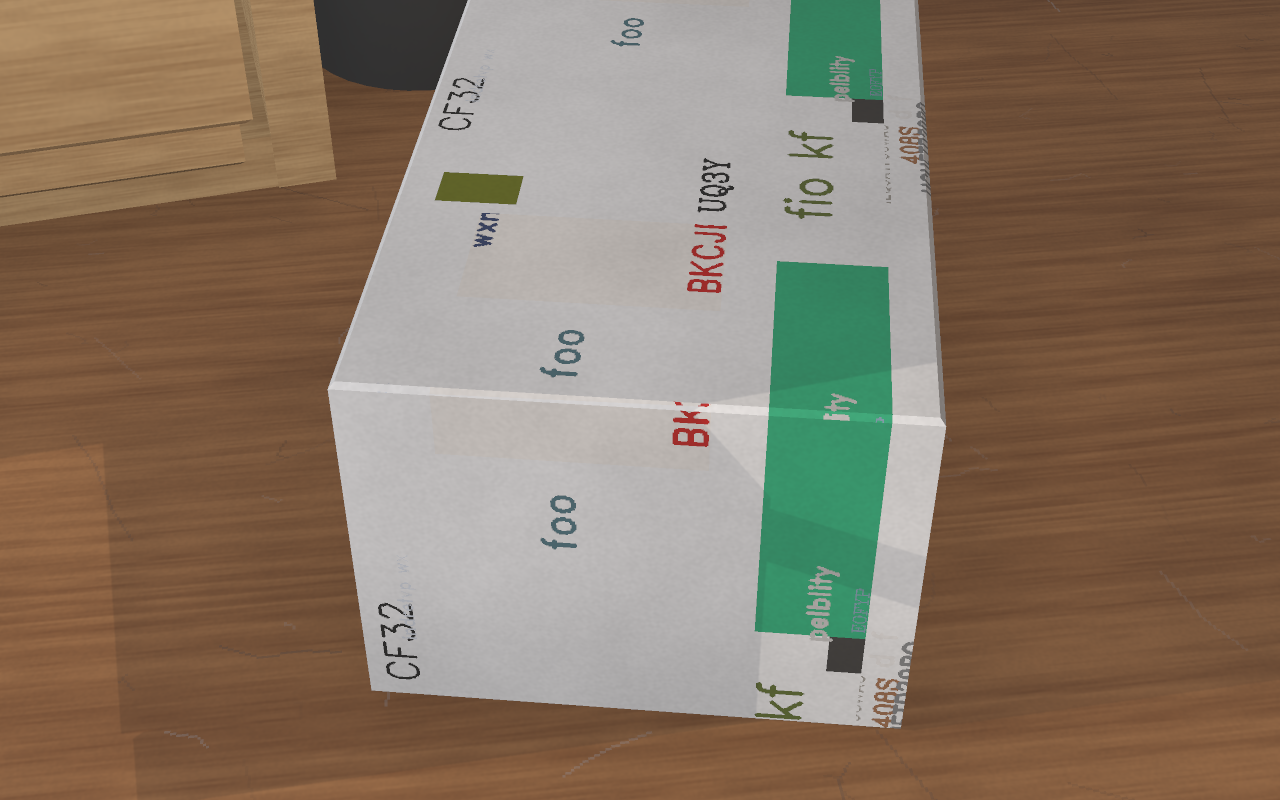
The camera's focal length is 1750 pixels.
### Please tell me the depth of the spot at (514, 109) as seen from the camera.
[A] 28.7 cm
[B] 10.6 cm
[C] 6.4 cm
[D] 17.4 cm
A

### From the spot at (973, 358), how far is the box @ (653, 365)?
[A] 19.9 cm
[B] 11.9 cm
B

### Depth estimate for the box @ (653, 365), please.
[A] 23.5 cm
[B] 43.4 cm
A

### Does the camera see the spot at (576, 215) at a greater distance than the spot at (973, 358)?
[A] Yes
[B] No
B

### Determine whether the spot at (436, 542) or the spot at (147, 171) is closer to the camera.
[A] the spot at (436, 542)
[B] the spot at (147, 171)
A

